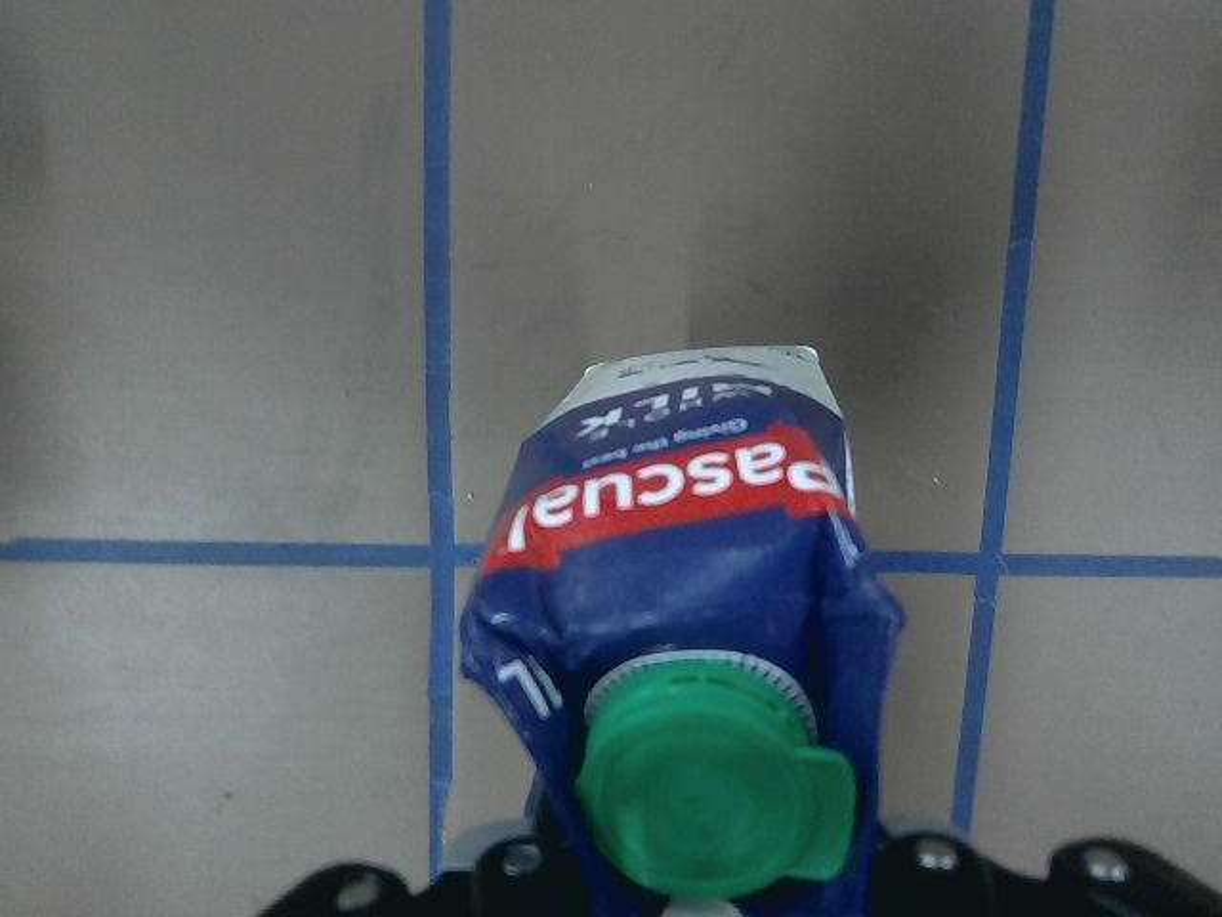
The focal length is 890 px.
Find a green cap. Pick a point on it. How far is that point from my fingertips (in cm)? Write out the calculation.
Where the fingertips would meet: pixel (680, 778), depth ≈ 16.0 cm
Green cap: pixel (711, 797), depth ≈ 11.5 cm
Forward = object depth − fingertip depth = 11.5 − 16.0 = -4.5 cm
Right of the fingertips ≈ 0.1 cm
Down from the fingertips ≈ -1.4 cm
Straight-line distance = √(forward² + right² + down²) = √((-4.5)² + 0.1² + (-1.4)²) = 4.7 cm
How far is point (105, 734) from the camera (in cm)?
37.8
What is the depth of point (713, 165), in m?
0.353
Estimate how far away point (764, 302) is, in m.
0.363
